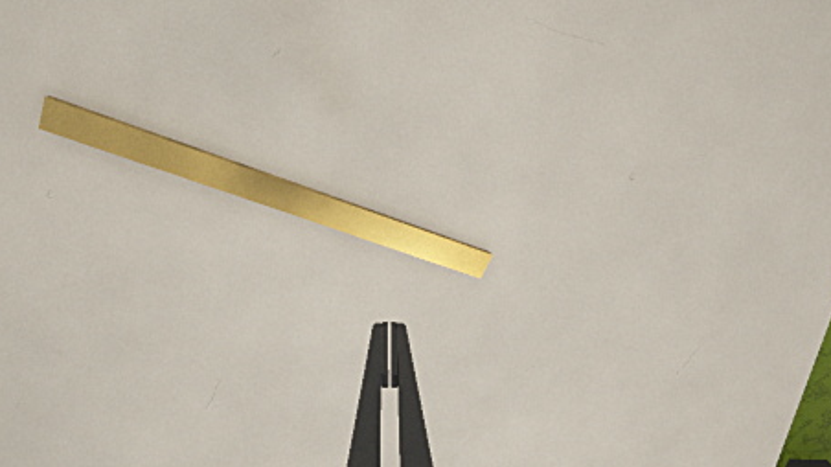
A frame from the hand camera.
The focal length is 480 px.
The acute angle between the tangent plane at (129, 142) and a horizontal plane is 0°.
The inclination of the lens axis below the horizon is 64°.
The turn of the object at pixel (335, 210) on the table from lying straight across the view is 24°.
